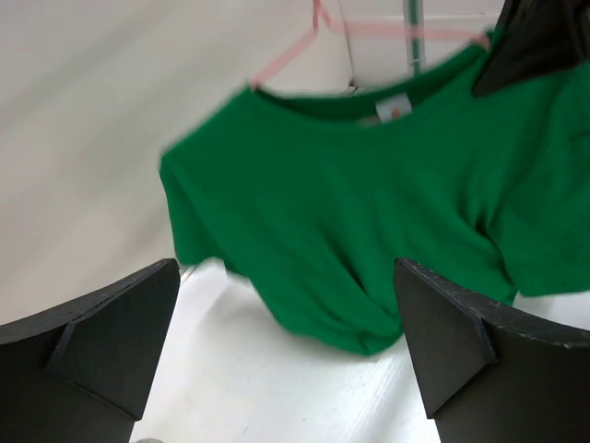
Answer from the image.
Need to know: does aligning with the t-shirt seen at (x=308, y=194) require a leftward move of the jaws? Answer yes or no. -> no
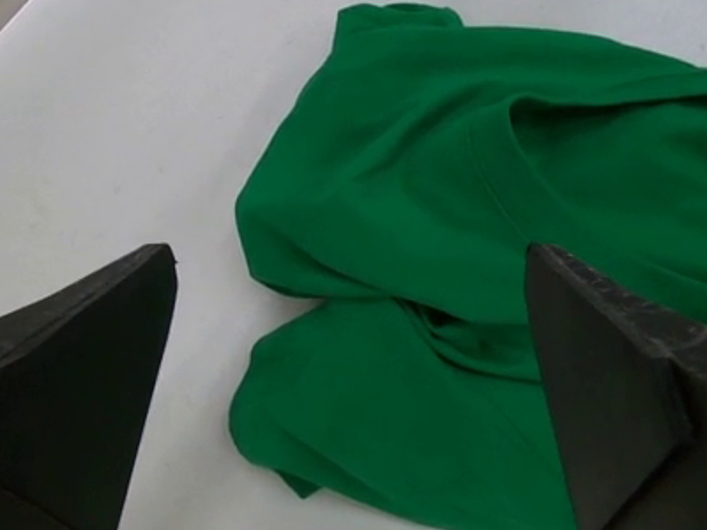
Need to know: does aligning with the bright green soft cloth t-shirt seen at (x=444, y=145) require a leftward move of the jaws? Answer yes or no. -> no
